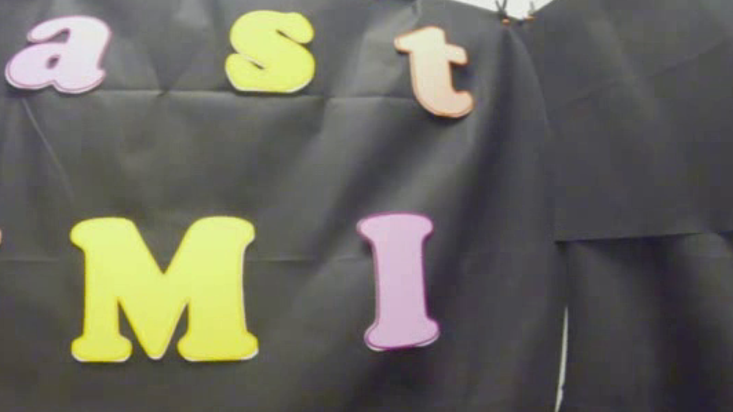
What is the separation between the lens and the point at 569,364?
2.876 ft

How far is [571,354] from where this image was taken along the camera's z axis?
881 mm

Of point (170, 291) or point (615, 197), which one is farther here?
point (615, 197)

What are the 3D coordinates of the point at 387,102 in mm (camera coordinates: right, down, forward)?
(51, -253, 923)

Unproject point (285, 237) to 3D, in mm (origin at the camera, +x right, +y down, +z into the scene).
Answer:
(-148, 66, 809)

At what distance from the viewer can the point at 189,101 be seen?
796 mm

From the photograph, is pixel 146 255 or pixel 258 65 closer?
pixel 146 255

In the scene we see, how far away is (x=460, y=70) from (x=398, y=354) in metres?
0.739

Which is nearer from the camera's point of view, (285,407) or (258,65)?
(285,407)

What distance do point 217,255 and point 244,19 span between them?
57.9cm

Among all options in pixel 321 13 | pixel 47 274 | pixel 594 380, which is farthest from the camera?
pixel 321 13

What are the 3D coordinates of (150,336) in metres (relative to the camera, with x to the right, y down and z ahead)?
(-0.375, 0.257, 0.679)

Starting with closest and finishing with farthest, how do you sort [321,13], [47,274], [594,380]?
[47,274]
[594,380]
[321,13]

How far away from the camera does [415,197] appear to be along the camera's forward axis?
88.2 centimetres

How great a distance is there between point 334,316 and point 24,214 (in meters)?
0.632

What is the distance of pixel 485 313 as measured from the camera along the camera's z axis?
87.9 centimetres

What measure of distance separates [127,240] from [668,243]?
1018mm

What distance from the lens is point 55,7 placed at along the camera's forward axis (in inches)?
28.79

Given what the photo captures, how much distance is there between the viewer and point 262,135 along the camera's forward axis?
0.832 metres

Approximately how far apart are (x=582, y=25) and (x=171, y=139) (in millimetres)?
971

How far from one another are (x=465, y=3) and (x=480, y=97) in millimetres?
347

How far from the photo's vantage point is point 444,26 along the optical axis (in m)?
1.015

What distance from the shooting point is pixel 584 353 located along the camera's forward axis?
2.782 ft
